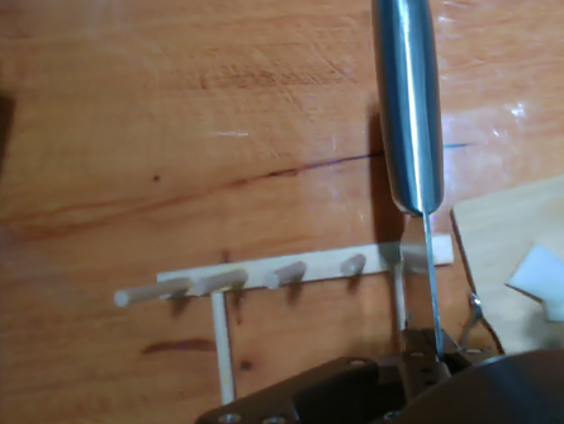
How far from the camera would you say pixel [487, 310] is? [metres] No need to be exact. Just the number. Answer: 0.37
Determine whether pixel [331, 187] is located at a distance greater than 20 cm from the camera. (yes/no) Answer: Yes
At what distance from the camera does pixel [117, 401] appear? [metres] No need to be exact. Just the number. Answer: 0.44
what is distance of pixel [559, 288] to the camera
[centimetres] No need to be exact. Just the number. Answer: 36
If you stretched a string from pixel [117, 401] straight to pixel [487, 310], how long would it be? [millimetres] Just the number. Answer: 279
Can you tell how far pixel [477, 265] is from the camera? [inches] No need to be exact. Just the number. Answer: 15
